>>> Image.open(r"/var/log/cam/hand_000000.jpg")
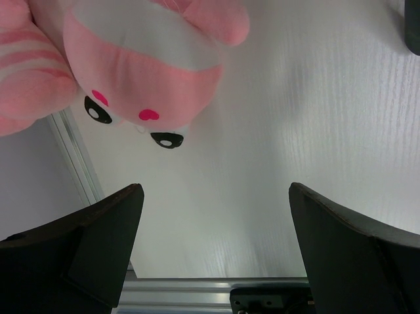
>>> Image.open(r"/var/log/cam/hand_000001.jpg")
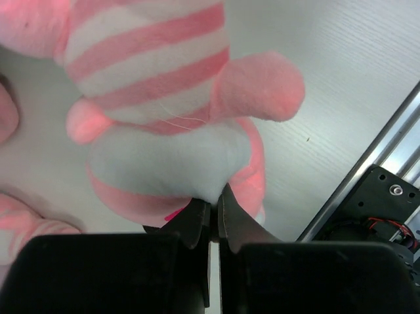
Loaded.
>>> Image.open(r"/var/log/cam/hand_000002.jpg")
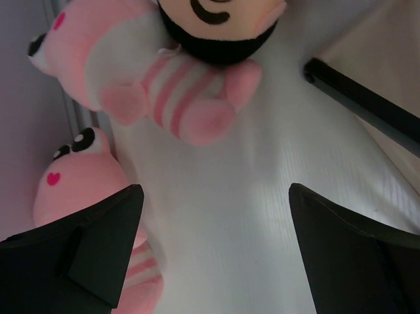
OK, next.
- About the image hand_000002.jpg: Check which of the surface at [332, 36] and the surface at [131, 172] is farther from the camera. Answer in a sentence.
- Between the surface at [332, 36] and the surface at [131, 172], the more distant from the lens is the surface at [131, 172].
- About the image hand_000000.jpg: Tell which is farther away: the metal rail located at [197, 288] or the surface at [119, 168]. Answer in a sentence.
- From the camera's viewpoint, the farther of the metal rail located at [197, 288] and the surface at [119, 168] is the metal rail located at [197, 288].
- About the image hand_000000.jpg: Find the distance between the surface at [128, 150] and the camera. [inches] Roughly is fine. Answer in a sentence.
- From where the picture was taken, the surface at [128, 150] is about 11 in away.
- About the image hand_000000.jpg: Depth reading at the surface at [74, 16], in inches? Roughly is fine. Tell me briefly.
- The depth of the surface at [74, 16] is 6 in.
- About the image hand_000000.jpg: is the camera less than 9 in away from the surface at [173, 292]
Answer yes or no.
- No
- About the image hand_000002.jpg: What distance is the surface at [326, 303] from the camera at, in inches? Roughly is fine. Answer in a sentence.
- Looking through the camera, the surface at [326, 303] is about 4 in away.
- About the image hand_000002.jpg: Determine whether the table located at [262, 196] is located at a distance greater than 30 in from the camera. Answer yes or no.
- No
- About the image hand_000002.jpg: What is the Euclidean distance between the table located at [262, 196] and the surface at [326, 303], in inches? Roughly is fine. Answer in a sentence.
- As the crow flies, the table located at [262, 196] to the surface at [326, 303] is 7 in.
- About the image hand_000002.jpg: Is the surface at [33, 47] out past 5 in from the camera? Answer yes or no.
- Yes
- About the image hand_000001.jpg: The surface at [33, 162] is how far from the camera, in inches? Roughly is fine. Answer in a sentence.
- From the lens, the surface at [33, 162] is about 15 in away.
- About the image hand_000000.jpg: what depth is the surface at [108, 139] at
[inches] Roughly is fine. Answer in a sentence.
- The distance between the lens and the surface at [108, 139] is 11 in.
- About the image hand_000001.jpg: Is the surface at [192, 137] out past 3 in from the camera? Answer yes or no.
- Yes
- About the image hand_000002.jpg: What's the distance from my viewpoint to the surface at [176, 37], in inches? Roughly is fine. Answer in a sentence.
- The distance from the camera to the surface at [176, 37] is 8 in.
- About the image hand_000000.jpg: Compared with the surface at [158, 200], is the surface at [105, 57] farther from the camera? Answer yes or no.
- No
